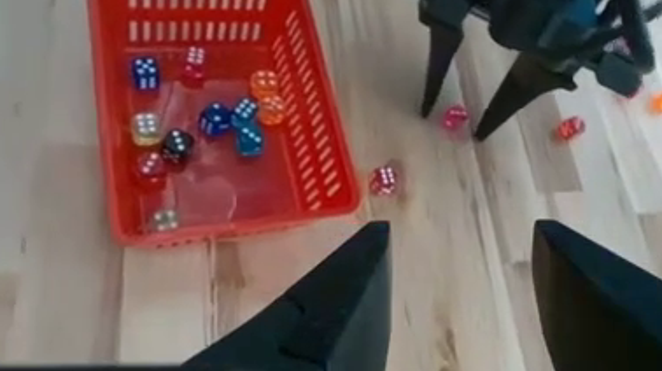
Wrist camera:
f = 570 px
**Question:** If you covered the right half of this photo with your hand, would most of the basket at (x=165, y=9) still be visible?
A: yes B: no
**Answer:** A

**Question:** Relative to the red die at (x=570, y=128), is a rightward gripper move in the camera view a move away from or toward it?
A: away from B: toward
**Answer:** B

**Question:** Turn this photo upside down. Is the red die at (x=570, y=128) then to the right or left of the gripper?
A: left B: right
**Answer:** A

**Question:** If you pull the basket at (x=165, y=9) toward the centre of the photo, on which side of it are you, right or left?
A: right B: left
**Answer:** A

